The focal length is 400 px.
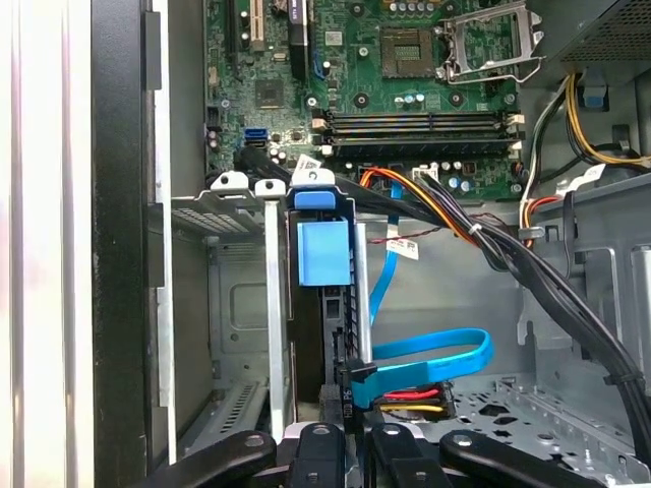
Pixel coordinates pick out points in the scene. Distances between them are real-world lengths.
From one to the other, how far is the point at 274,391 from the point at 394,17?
0.976 feet

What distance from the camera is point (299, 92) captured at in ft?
1.023

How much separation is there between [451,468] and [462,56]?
11.86 inches

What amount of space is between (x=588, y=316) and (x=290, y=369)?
0.510 feet

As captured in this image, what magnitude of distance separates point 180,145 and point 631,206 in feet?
0.809

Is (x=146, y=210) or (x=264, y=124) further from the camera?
(x=264, y=124)

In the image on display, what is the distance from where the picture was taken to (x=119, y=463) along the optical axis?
0.140m

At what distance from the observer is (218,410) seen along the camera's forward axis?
0.796ft

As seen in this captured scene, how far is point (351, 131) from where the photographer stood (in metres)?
0.302

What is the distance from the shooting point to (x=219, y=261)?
316 millimetres

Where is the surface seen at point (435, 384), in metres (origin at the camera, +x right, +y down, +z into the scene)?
(0.049, 0.059, 0.175)

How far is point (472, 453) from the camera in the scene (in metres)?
0.103

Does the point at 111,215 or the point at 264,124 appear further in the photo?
the point at 264,124

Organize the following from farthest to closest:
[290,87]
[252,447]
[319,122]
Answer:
1. [290,87]
2. [319,122]
3. [252,447]

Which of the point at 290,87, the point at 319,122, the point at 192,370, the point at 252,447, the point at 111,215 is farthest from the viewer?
the point at 290,87

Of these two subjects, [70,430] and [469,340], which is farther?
[70,430]

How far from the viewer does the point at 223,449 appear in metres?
0.101

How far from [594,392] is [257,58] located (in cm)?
33.1

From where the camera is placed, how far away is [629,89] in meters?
0.333

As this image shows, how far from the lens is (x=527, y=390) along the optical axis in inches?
12.19

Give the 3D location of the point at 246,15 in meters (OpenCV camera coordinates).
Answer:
(-0.059, -0.178, 0.302)

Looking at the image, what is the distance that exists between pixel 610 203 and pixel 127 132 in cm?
24.7

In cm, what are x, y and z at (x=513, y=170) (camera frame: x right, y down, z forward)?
(14.6, -6.2, 31.0)
